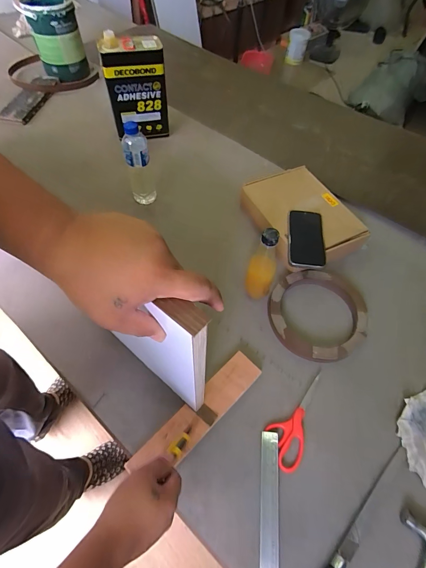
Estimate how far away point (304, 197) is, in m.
0.720
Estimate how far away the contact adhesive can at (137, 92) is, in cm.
88.3
